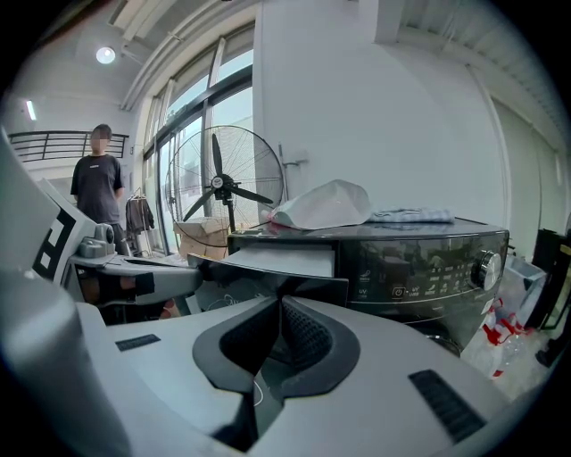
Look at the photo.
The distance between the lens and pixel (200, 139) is 54.9 in.
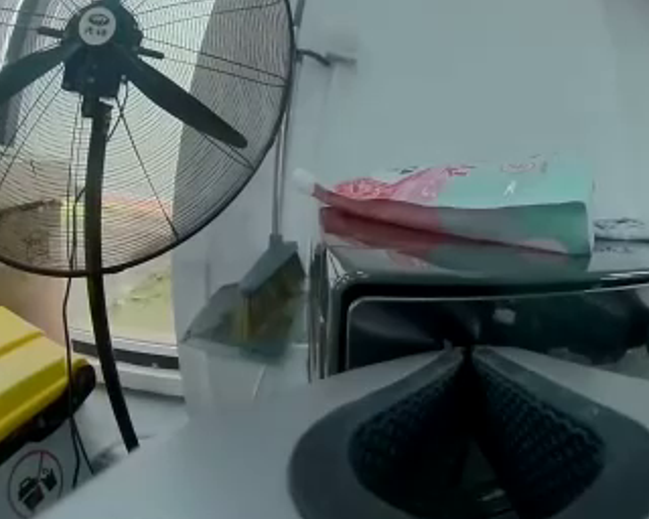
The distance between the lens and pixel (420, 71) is 28.4 in.
